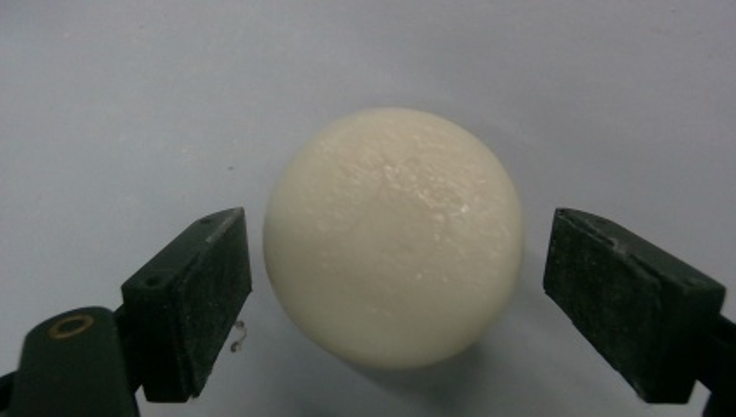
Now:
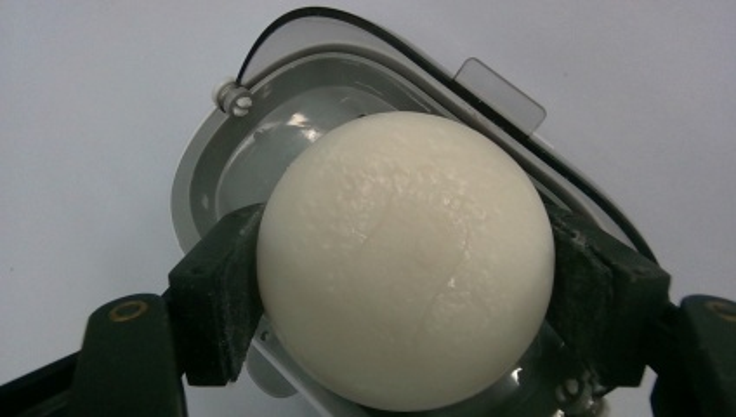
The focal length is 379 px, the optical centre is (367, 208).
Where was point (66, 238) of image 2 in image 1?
out of view
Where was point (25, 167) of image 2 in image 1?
out of view
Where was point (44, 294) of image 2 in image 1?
out of view
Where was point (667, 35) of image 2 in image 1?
out of view
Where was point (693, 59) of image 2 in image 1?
out of view
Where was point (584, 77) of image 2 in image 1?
out of view
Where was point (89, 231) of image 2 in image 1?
out of view
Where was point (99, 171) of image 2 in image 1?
out of view
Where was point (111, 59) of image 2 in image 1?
out of view
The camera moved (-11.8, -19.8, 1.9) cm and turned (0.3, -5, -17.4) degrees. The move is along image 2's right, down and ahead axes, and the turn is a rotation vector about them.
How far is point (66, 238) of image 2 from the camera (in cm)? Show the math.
Same point in image 1: out of view, so can't triangulate
Estimated depth ≈ 16.1 cm
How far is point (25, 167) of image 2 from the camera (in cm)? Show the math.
Same point in image 1: out of view, so can't triangulate
Estimated depth ≈ 17.0 cm
